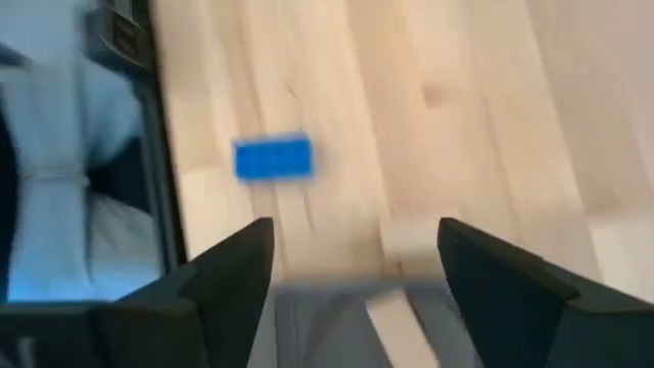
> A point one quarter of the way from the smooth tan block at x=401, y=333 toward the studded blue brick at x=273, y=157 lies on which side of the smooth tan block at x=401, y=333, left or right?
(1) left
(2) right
(1)
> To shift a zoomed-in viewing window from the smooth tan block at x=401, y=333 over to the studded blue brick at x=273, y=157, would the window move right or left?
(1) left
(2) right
(1)
